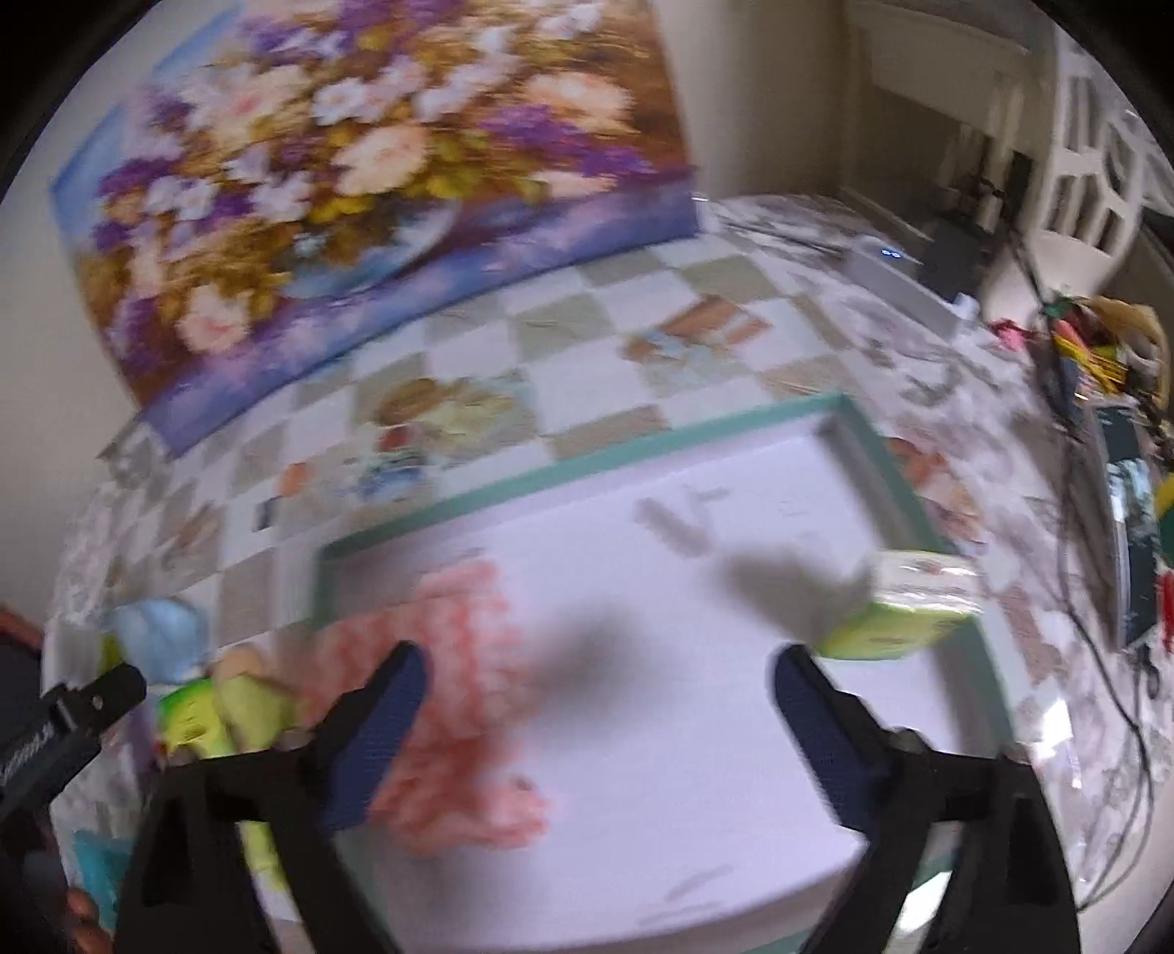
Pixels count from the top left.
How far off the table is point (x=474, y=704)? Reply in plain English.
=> Point (x=474, y=704) is 0.032 m above the table.
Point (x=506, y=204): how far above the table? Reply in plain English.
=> Point (x=506, y=204) is 0.065 m above the table.
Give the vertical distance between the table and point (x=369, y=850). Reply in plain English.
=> Point (x=369, y=850) is 0.000 m above the table.
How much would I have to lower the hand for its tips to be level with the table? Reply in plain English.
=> To bring its tips level with the table, the hand must descend 0.070 m.
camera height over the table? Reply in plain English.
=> The lens's height over the table is 0.201 m.
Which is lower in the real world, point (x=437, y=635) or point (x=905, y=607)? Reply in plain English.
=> Of point (x=437, y=635) and point (x=905, y=607), point (x=437, y=635) is lower.
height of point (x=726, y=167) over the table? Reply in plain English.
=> Measured up from the table, point (x=726, y=167) is at 0.027 m.
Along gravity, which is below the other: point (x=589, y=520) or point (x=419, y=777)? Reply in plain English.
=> The one that's lower is point (x=589, y=520).
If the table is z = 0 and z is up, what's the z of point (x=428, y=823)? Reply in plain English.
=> Point (x=428, y=823) is 0.034 m above the table.
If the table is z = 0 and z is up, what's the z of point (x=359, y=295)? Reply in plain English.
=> Point (x=359, y=295) is 0.039 m above the table.
